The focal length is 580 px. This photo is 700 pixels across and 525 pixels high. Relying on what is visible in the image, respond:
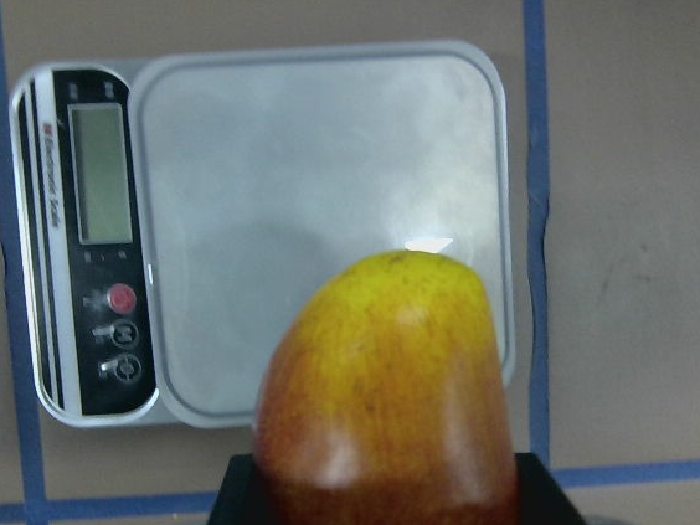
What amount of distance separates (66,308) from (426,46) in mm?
179

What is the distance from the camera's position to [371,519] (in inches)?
4.67

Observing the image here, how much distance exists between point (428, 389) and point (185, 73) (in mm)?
160

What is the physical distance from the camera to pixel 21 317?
25.4 centimetres

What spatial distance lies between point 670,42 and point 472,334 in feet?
0.737

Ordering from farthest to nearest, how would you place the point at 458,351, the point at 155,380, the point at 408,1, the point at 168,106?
the point at 408,1 → the point at 155,380 → the point at 168,106 → the point at 458,351

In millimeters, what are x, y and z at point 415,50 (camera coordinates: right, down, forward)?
(25, -82, 225)

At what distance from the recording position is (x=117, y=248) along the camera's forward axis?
234 mm

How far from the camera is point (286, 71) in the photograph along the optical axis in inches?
8.75

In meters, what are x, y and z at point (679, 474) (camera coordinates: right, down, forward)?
(0.163, 0.105, 0.285)

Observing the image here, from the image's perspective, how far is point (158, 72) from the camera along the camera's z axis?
218 mm

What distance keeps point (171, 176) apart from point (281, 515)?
14.0cm

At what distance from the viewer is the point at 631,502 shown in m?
0.284

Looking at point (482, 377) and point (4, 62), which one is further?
point (4, 62)

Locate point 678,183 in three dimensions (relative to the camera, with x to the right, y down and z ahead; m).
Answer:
(0.156, -0.038, 0.278)

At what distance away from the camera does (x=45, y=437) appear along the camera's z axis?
0.258 m

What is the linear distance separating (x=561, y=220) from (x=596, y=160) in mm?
32

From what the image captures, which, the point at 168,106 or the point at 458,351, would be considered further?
the point at 168,106

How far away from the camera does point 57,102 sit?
0.230m

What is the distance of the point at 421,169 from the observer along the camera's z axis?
228 millimetres

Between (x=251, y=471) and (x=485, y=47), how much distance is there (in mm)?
213

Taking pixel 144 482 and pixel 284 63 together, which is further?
pixel 144 482

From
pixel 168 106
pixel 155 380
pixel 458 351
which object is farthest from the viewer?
pixel 155 380
